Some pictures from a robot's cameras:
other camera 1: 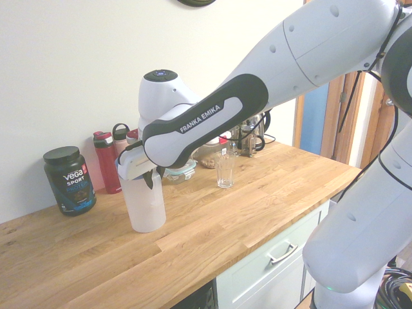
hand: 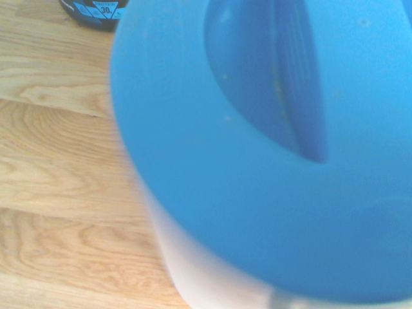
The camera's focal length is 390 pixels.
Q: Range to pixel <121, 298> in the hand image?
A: Approximately 26.6 cm.
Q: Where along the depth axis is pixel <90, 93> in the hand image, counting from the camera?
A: Approximately 33.1 cm.
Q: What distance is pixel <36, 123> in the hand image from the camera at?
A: Approximately 31.6 cm.
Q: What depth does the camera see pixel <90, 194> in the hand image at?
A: Approximately 29.4 cm.
